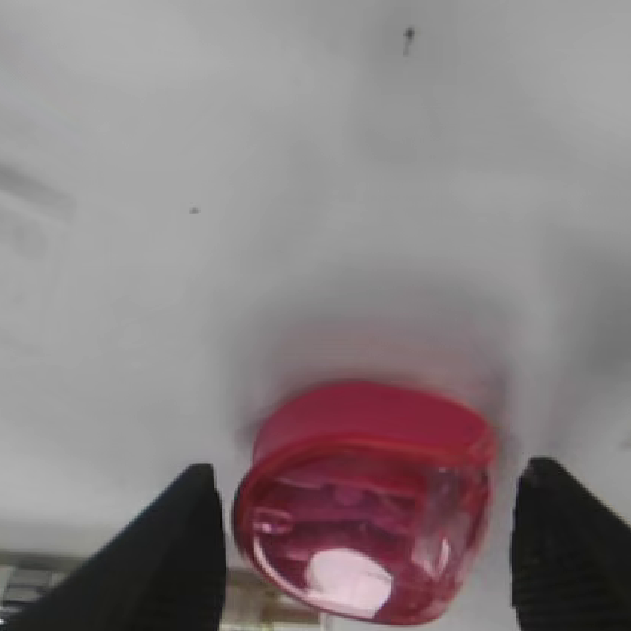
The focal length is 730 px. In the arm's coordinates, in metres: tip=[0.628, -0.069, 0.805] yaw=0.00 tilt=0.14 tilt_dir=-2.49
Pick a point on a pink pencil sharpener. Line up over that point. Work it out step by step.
Pink pencil sharpener: at (365, 505)
Spot straight below the gripper: (363, 482)
Error right in the picture ≈ 0.001 m
Error up in the picture ≈ 0.000 m
Picture right, in the arm's axes = (cos(yaw), sin(yaw)) = (cos(0.00), sin(0.00)) = (1.000, 0.000)
Picture up, in the arm's axes = (-sin(yaw), cos(yaw)) = (0.000, 1.000)
Move = error right · picture right + error up · picture up = 0.001 · (1.000, 0.000) + 0.000 · (0.000, 1.000) = (0.001, 0.000) m
Goal = tip + move = (0.628, -0.069) + (0.001, 0.000) = (0.629, -0.069) m
Length of the move = √(0.001² + 0.000²) = 0.001 m
Lined up before the move (within 0.02 m)? 0.001 < 0.02, so yes
